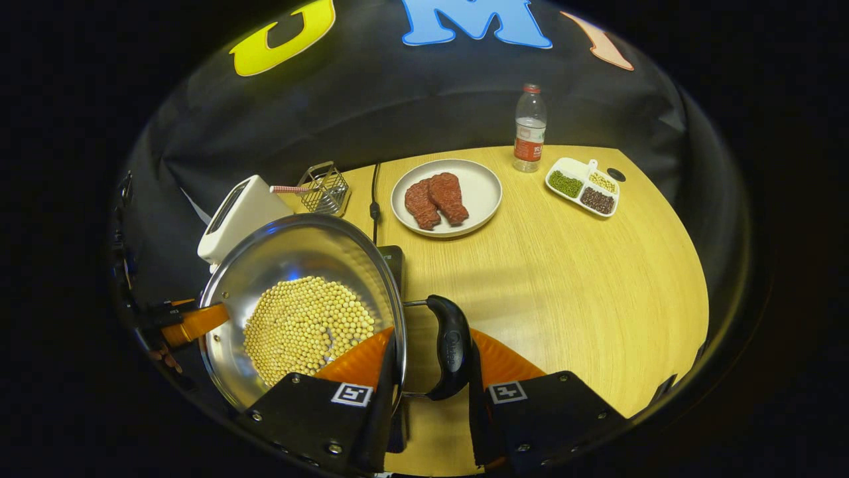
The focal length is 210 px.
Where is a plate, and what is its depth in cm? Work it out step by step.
Pixel: (479, 180)
Opposite edges: (391, 198), (501, 198)
Size in the image = 501 - 391 = 110 px
True size: about 21.0 cm
Depth = focal length * true size / size in the image = 210 * 21.0 / 110 = 40.1 cm
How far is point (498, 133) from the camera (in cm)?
45.7
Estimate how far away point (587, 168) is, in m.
0.358
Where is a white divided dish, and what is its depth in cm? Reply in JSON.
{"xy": [576, 170], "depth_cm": 36.5}
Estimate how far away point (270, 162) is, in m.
0.444
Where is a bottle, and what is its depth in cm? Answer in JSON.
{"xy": [532, 117], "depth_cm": 29.4}
